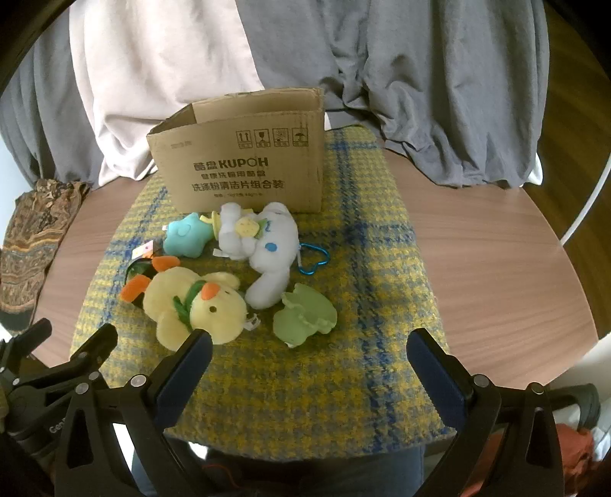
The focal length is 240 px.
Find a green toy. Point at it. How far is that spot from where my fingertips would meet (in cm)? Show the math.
Where the fingertips would meet: at (311, 327), depth ≈ 12.9 cm
Green toy: at (308, 313), depth ≈ 21.1 cm
Ahead = object depth - fingertip depth = 21.1 - 12.9 = 8.2 cm
Right of the fingertips ≈ -0.2 cm
Down from the fingertips ≈ 0.9 cm
Distance = √(ahead² + right² + down²) = √(8.2² + (-0.2)² + 0.9²) = 8.3 cm
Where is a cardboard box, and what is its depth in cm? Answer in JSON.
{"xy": [253, 149], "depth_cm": 24.8}
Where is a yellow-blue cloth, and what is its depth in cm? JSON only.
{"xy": [344, 394], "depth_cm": 19.4}
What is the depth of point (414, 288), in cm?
25.6
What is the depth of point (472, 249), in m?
0.298
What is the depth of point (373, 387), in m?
0.195
